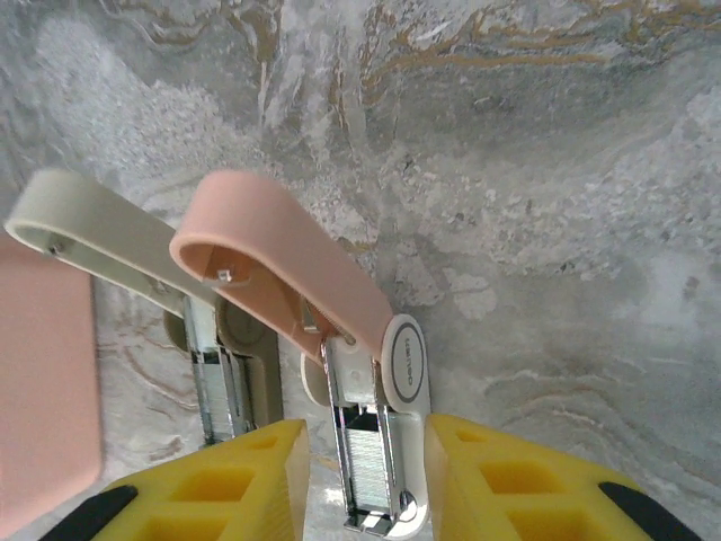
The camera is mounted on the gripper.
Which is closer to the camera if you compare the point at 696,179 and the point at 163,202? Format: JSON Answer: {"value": "point at 696,179"}
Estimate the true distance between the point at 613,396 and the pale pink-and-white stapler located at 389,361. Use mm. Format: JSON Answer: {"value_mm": 55}
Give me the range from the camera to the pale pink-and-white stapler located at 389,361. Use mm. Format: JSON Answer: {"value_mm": 108}
